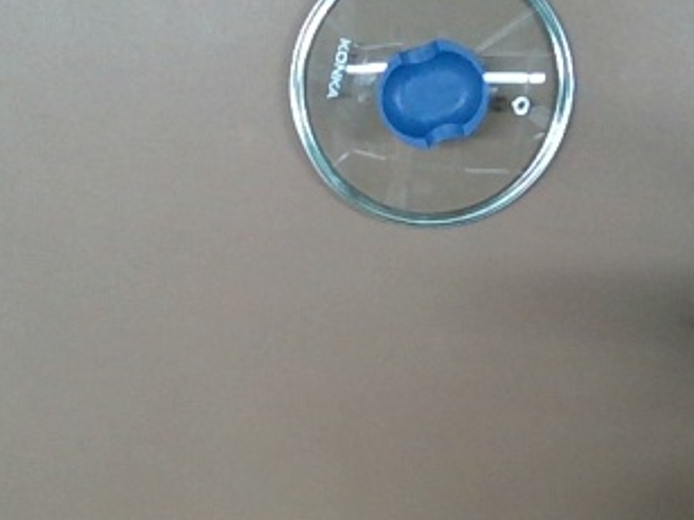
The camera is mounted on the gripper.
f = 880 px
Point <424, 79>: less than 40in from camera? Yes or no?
Yes.
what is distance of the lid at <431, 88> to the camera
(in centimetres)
49.4cm.
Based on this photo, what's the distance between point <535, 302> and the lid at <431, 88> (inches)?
6.5in.
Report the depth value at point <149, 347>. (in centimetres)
59.3cm.
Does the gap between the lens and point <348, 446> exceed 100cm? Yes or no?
No.
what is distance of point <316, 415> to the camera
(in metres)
0.599m.
